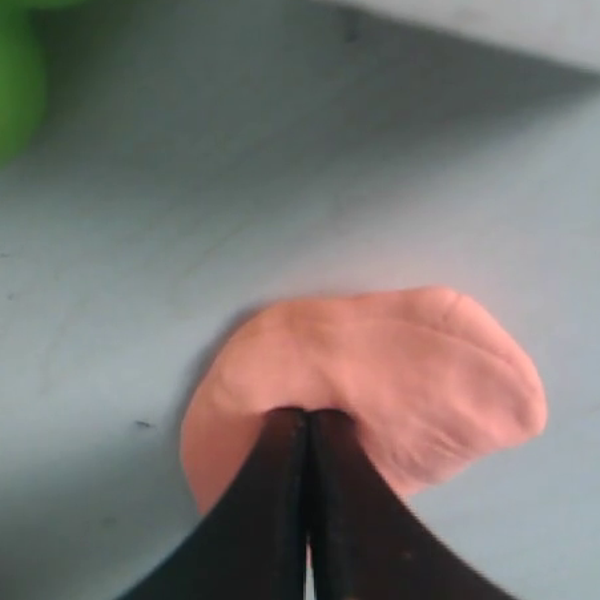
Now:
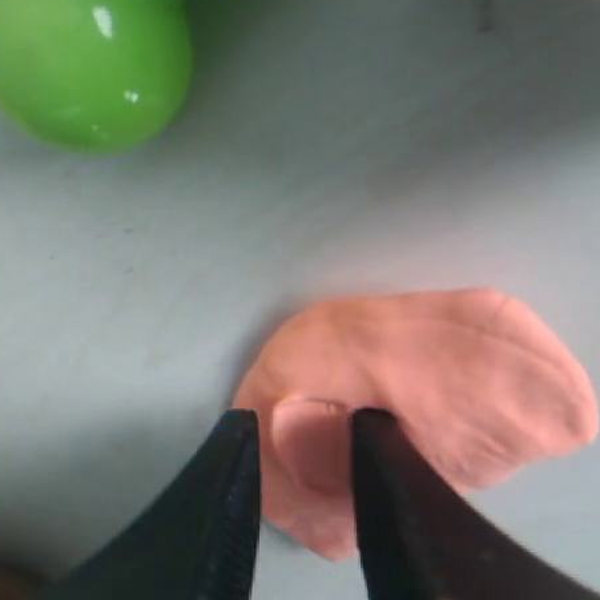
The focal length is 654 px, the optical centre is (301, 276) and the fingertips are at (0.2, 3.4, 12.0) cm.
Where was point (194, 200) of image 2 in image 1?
[73, 221]
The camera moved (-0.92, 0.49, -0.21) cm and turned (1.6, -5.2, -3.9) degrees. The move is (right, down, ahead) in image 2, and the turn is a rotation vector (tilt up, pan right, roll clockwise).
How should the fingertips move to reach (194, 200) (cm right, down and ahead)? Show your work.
Same point in image 1: (73, 221)
Lens distortion: small
Without the rotation = (73, 221) rotated by (-1.6, 5.2, 3.9) degrees = (142, 228)
Parallax in x = 142 - 194 = -52 px
Pixels from centre = 142 - 301 = -159 px
Depth = (focal length * move right - pixels from centre * move ahead) / parallax = (654 * (-0.92) - (-159) * (-0.21)) / (-52) = (-601.68 - 33.39) / (-52) = -635.07 / (-52) = 12.2 cm
Right of the camera = (x - centre x) * depth / focal length = (194 - 301) * 12.2 / 654 = -2.0 cm
Down from the camera = (y - centre y) * depth / focal length = (200 - 276) * 12.2 / 654 = -1.4 cm
From the fingertips = (right, down, depth) - fingertips = (-2.0, -1.4, 12.2) - (0.2, 3.4, 12.0) = (-2.2, -4.8, 0.2) cm
Is that point where the fingertips would close? no
